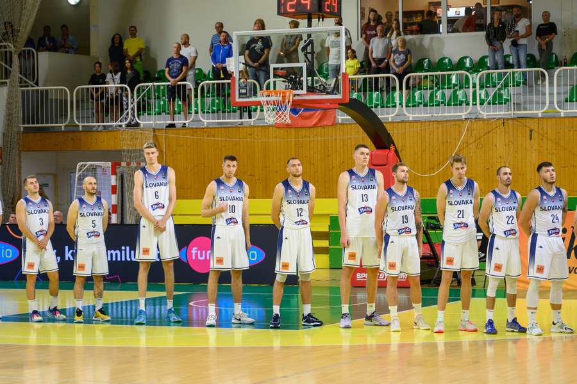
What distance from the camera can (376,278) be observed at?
1169 cm

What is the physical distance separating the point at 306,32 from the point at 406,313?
196 inches

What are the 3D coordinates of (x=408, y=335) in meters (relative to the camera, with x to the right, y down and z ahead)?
(1.44, 1.74, 10.81)

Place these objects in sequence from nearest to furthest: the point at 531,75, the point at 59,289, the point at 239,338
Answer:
1. the point at 239,338
2. the point at 59,289
3. the point at 531,75

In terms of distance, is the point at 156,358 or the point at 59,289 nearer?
the point at 156,358

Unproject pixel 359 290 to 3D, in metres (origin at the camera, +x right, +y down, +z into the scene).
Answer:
(1.29, 1.78, 16.20)

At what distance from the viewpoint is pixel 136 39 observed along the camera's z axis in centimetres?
2498

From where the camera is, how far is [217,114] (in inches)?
883

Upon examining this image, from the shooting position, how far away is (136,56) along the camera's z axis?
24828 mm

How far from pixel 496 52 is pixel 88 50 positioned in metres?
13.9

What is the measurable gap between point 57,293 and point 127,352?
136 inches

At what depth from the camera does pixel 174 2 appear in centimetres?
2623

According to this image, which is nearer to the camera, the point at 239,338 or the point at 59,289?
the point at 239,338

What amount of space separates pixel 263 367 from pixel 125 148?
547 inches

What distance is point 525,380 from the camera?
806 cm

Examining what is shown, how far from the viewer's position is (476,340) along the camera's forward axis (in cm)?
1031

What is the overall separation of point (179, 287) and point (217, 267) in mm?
5373

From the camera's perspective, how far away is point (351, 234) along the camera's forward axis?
11711 mm

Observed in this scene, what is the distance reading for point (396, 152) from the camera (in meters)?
16.8

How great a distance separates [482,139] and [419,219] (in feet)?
28.6

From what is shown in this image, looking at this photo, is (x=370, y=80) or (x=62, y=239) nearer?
(x=62, y=239)

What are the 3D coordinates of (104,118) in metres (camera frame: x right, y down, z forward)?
(-4.59, -1.84, 22.41)

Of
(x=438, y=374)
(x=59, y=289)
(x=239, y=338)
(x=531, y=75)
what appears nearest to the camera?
(x=438, y=374)
